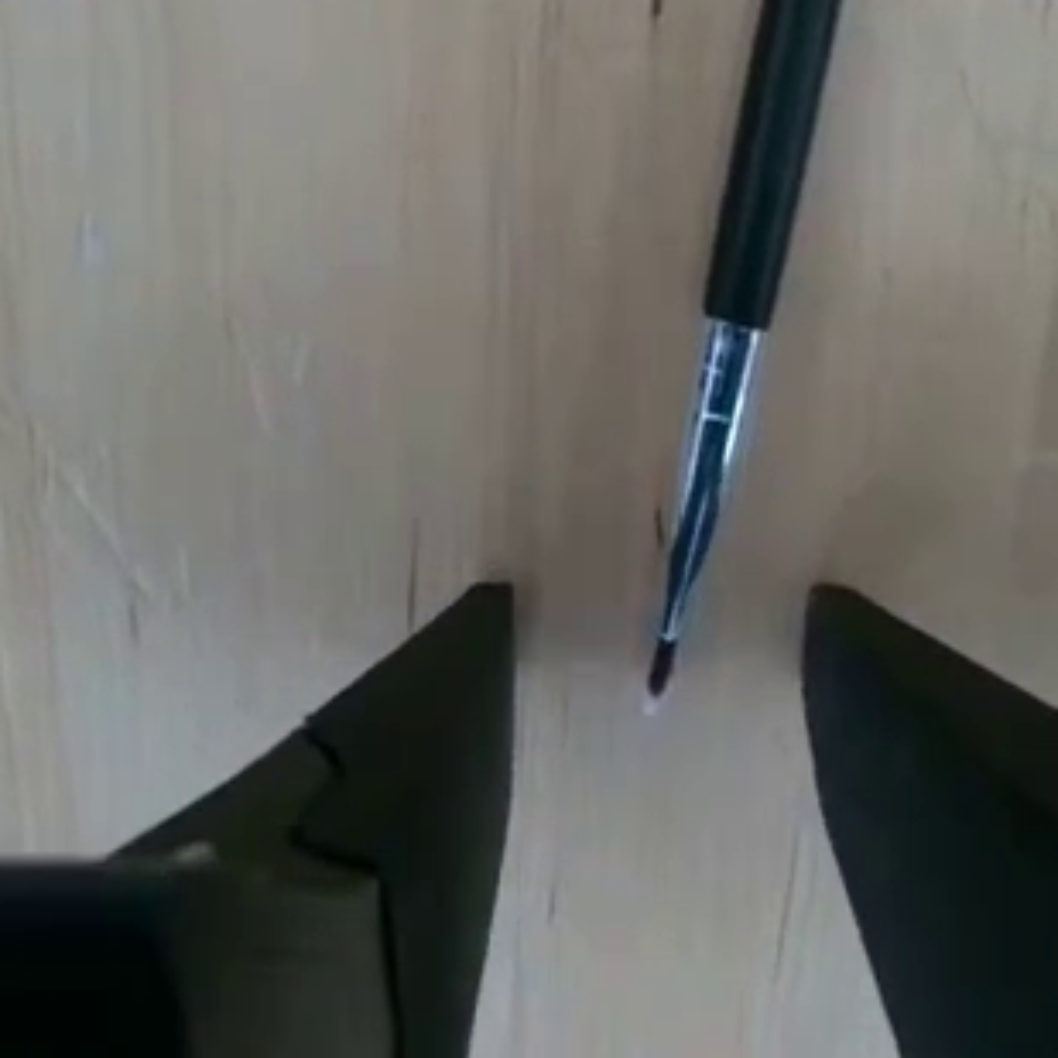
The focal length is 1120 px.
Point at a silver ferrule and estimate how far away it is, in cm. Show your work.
Location: (713, 450)
Opposite edges: (675, 639), (737, 326)
Size in pixels = √((737 − 675)² + (639 − 326)²) = 319 px
Actual size ≈ 2.7 cm
Distance = focal length × actual size / size in pixels = 1120 × 2.7 / 319 = 9.5 cm
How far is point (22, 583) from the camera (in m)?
0.09
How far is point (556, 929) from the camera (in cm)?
10.5
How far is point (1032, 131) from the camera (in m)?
0.08
